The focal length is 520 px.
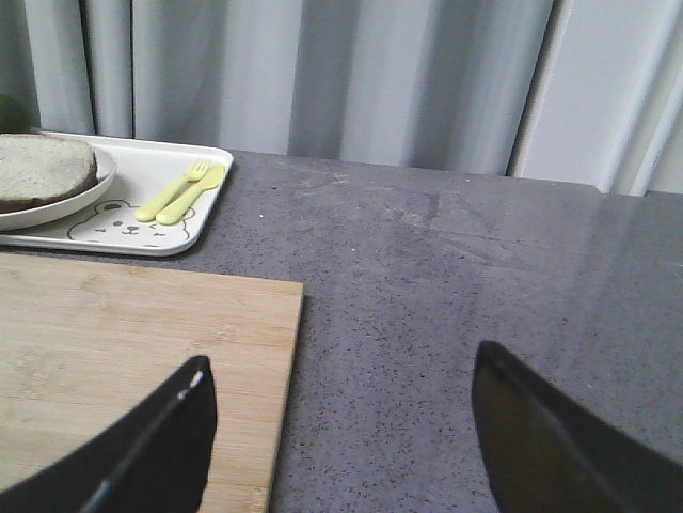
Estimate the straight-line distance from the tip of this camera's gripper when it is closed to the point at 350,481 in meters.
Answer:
0.23

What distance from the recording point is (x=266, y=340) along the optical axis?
0.39m

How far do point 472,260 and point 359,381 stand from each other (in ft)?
0.74

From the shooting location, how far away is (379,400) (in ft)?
1.22

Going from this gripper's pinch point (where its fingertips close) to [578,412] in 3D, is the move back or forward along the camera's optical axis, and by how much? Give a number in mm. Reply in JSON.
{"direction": "back", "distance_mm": 33}

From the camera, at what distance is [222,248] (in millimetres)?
525

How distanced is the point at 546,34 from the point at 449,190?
23.3 cm

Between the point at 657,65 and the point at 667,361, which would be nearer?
the point at 667,361

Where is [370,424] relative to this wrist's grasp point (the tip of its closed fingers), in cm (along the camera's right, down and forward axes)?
(1.9, 8.9, 23.7)

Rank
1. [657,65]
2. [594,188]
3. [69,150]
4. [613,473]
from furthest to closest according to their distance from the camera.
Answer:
1. [594,188]
2. [657,65]
3. [69,150]
4. [613,473]

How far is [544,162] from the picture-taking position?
75.0cm

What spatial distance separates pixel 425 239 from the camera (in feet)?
1.91

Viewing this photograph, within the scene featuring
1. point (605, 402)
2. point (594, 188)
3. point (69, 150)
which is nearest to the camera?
point (605, 402)

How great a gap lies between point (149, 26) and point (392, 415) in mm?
587

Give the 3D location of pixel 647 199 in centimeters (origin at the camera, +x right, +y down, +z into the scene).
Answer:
(43.7, -6.3, 74.9)

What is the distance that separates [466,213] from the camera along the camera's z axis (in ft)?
2.14

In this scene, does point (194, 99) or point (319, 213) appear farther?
point (194, 99)

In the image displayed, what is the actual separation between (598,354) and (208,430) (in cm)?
42.0

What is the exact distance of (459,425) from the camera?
0.36 meters

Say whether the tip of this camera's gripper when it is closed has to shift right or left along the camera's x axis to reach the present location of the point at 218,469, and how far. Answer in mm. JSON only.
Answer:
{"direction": "left", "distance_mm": 70}

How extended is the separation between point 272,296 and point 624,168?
56.2cm

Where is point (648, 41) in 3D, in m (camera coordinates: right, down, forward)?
(0.388, -0.253, 0.662)

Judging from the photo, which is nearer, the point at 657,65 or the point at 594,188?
the point at 657,65

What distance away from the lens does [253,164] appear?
71.9 cm

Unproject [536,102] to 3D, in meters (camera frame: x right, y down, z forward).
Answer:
(0.269, -0.192, 0.718)

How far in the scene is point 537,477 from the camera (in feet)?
0.27

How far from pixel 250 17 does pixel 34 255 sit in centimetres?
41.2
